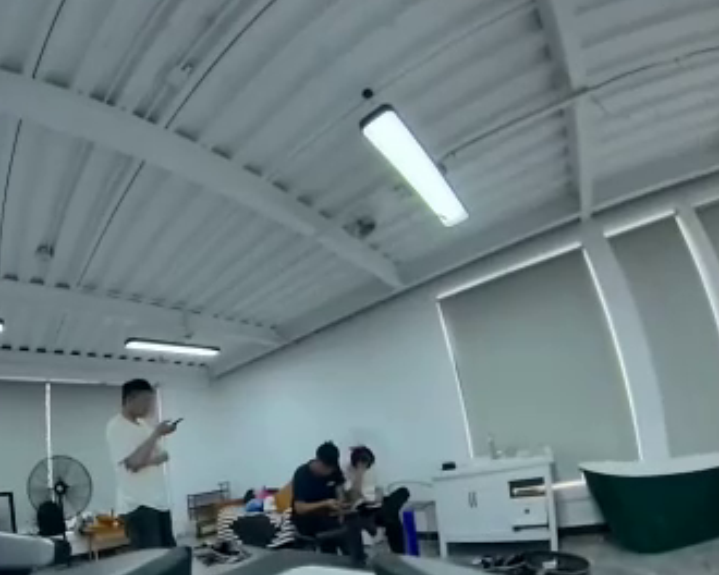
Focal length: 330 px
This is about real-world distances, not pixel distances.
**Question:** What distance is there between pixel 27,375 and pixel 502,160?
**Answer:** Approx. 5.885 m.

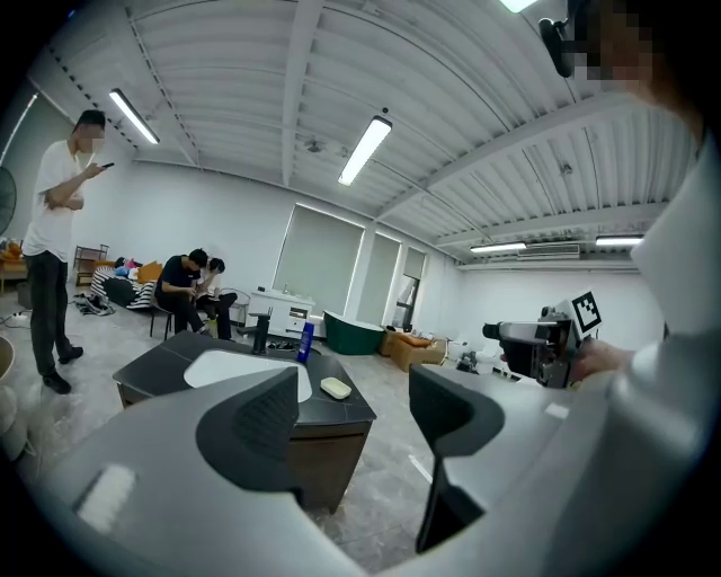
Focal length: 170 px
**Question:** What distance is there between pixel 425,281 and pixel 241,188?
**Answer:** Approx. 4.788 m.

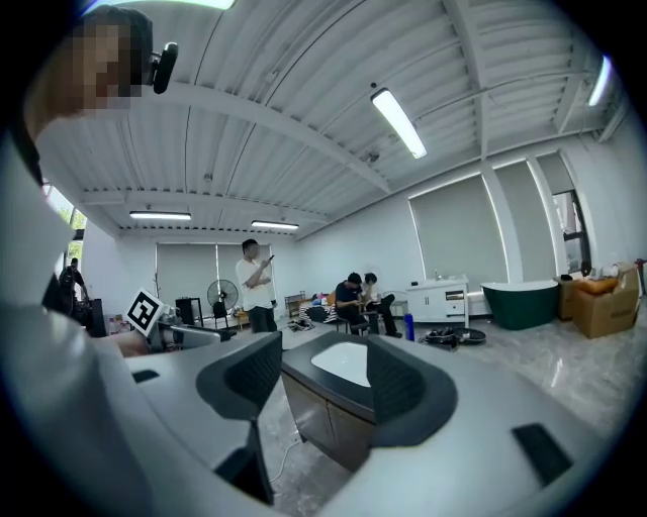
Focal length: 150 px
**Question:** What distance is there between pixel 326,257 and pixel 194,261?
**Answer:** Approx. 4.021 m.

